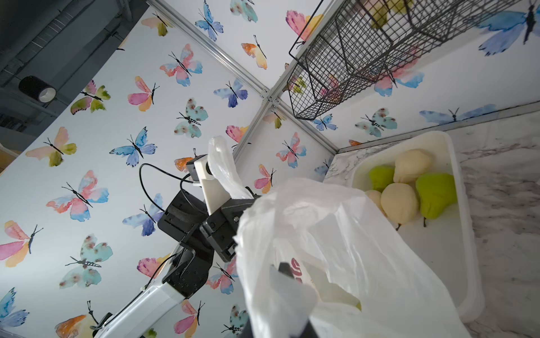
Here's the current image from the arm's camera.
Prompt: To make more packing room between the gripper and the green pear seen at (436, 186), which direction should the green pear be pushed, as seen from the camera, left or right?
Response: right

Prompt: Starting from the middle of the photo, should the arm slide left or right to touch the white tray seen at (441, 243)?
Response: right

